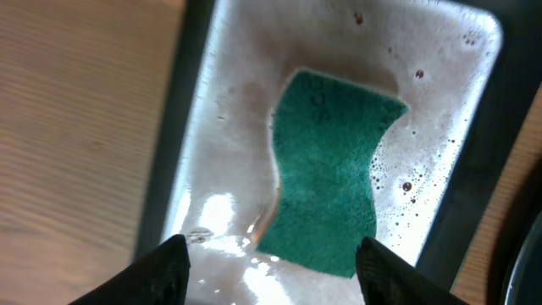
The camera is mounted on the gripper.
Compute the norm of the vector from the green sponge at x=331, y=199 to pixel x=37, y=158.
About 20.4 cm
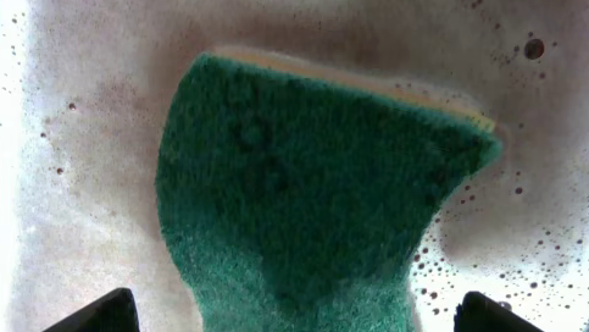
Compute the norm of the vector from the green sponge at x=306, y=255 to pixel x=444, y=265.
About 4.7 cm
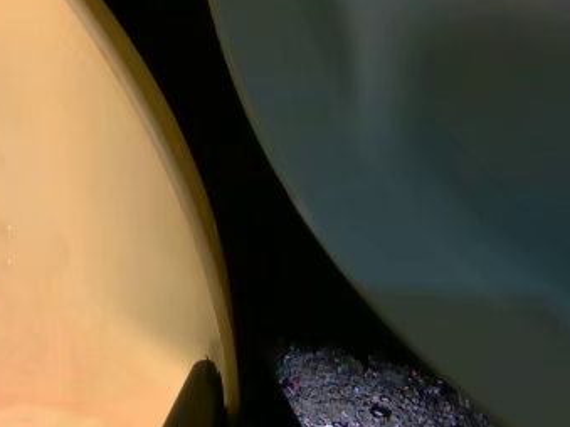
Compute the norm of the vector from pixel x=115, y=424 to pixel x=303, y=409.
About 4.7 cm
